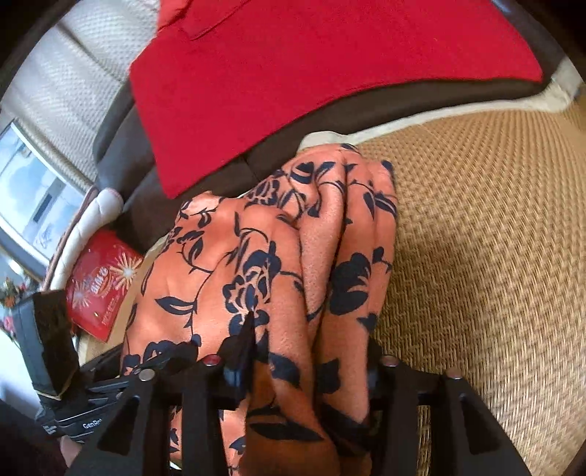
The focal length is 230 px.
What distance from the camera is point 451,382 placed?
0.056 meters

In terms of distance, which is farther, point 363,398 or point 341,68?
point 341,68

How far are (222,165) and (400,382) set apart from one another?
15.03 inches

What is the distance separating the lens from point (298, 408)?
0.065 meters

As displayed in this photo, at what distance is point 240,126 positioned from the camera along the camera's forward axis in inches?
11.96

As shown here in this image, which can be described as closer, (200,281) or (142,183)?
(200,281)

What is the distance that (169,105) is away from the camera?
31.5 centimetres

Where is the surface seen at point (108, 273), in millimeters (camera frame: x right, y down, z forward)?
(-532, 54, 466)

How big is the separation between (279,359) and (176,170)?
43.0cm

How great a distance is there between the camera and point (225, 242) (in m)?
0.151

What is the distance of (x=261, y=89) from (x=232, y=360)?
34.7 centimetres

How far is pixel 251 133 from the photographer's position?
1.002 ft

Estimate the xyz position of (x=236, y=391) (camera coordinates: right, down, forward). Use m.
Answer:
(-0.021, 0.048, 0.065)

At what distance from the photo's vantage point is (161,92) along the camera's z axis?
30.6 centimetres

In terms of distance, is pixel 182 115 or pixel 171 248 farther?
pixel 182 115

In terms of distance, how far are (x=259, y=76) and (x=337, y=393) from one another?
378mm

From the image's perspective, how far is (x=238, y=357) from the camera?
7.5 centimetres
